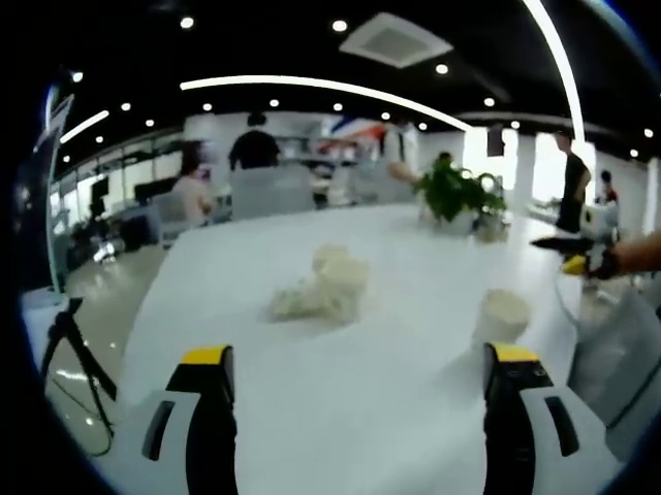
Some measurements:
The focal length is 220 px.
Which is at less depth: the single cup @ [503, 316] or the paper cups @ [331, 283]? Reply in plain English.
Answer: The single cup, by the look of it.
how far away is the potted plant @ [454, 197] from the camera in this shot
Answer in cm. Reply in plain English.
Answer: About 73.9 centimeters.
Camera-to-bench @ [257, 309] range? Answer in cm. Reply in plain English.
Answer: 35.9 centimeters or so.
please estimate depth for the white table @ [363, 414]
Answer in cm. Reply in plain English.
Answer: Roughly 19.1 centimeters from the viewpoint.
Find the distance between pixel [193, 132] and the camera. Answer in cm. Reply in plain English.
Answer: 323.8 centimeters, roughly.
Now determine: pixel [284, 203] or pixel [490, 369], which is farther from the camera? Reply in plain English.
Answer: Pixel [284, 203] is further away.
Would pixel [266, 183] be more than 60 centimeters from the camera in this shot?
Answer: yes
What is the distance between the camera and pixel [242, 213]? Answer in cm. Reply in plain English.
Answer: 99.6 centimeters, roughly.
